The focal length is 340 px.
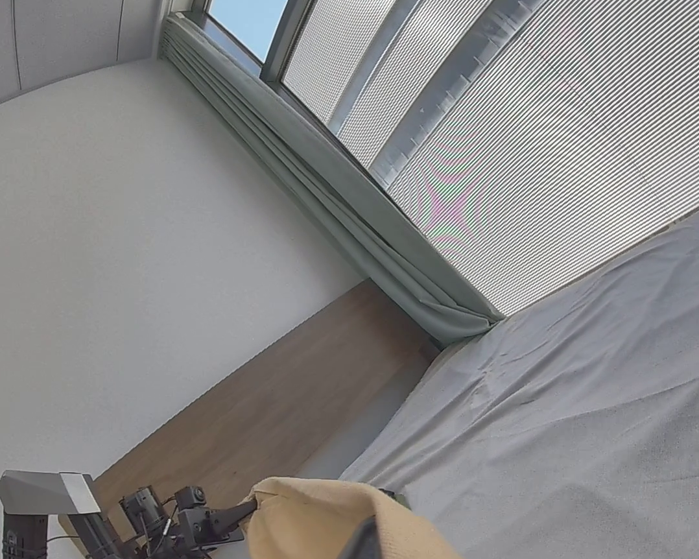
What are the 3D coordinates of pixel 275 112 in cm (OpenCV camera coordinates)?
(-34.0, -75.8, 148.0)

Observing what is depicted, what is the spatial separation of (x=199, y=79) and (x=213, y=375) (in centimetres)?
162.9

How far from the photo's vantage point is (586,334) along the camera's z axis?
59.4cm

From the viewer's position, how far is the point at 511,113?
3.256 ft

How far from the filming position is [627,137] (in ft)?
2.552

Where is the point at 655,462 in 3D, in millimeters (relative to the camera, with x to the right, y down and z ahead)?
(315, 177, 226)

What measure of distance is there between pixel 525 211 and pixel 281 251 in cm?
100.1

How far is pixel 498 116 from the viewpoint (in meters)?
1.024

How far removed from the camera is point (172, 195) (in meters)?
1.420

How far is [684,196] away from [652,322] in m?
0.628

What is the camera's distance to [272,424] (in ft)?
3.386

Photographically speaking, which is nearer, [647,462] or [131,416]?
[647,462]

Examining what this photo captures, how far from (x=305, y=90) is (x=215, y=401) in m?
1.436

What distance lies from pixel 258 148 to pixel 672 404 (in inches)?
69.29

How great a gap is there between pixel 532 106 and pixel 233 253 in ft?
4.014

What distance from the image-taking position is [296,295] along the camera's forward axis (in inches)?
55.22

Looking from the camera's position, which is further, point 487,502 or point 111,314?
point 111,314

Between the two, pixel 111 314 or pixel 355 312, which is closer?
pixel 111 314

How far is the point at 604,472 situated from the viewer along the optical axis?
27.2 cm

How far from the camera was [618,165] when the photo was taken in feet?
2.704

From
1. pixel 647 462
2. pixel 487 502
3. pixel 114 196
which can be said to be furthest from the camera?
pixel 114 196

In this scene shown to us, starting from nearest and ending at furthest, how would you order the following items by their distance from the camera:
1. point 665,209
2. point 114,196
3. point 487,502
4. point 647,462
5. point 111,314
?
point 647,462 → point 487,502 → point 665,209 → point 111,314 → point 114,196

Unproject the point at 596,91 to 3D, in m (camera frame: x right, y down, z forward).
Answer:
(0.704, -0.599, 0.796)
